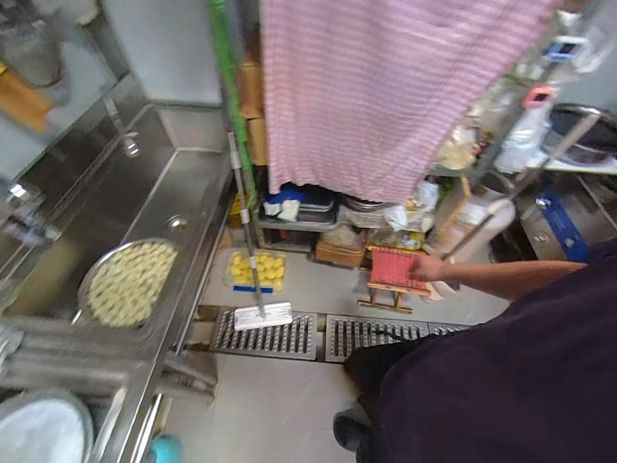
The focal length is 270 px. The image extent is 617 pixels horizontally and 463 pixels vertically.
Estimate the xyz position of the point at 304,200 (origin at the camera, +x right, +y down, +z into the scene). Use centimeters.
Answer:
(-2.1, -15.0, 127.2)

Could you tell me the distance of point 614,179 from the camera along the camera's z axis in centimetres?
129.6

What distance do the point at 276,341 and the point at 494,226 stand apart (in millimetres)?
1387

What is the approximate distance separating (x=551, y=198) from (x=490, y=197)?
330mm

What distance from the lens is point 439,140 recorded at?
39.95 inches

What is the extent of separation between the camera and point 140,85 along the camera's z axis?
1473mm

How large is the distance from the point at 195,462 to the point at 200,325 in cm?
65.0

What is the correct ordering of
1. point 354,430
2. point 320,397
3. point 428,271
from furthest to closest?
point 320,397, point 354,430, point 428,271

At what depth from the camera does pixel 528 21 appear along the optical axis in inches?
30.58

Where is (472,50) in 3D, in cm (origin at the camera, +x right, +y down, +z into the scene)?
(49.9, -55.0, 81.0)

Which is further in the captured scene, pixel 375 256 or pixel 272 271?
pixel 272 271

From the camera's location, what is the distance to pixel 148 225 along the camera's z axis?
4.847 feet

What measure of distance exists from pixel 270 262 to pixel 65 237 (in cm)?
103.3

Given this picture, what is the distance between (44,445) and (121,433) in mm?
227

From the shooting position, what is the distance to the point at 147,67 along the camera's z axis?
136.9cm

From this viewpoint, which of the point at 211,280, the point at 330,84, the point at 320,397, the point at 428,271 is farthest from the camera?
the point at 211,280

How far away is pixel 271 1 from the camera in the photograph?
682mm

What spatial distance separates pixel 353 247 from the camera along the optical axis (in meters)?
1.525

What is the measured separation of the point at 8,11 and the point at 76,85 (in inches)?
10.50

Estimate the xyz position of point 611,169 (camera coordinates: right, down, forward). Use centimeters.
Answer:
(135.0, -27.5, 118.5)

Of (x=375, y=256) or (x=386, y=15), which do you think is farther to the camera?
(x=375, y=256)

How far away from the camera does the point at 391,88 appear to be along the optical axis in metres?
0.878

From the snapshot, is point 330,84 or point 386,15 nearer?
point 386,15
